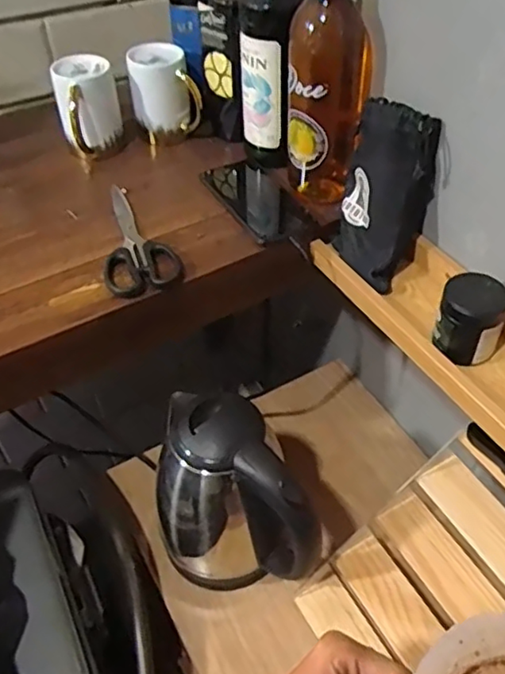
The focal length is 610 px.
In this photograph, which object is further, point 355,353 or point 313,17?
point 355,353

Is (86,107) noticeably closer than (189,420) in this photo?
No

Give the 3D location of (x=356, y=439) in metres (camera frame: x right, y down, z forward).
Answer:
(0.145, 0.144, 0.844)

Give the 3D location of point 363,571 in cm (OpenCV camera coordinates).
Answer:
(12.3, 26.0, 67.2)

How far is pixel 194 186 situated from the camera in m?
0.704

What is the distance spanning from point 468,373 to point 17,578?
1.734ft

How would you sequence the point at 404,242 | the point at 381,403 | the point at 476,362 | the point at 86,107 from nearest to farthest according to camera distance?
1. the point at 476,362
2. the point at 404,242
3. the point at 86,107
4. the point at 381,403

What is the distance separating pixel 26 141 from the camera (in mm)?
771

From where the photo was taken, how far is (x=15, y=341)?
0.556 meters

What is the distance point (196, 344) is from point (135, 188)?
0.653 metres

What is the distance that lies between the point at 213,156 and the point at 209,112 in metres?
0.068

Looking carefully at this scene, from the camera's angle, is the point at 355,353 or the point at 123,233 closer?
the point at 123,233

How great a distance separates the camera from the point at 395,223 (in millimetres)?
590

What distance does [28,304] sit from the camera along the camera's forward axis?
0.584m

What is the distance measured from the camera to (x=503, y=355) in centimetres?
56.0

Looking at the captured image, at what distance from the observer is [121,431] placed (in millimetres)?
1398

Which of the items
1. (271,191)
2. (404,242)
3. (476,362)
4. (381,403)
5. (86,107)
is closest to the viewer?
(476,362)

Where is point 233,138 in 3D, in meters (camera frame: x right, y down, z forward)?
(-0.024, -0.252, 0.771)

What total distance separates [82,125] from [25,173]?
8.9cm

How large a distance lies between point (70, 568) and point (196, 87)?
0.616 m

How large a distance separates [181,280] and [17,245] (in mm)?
181

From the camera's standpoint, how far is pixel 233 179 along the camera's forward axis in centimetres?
82.0

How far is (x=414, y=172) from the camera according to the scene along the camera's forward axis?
568 mm
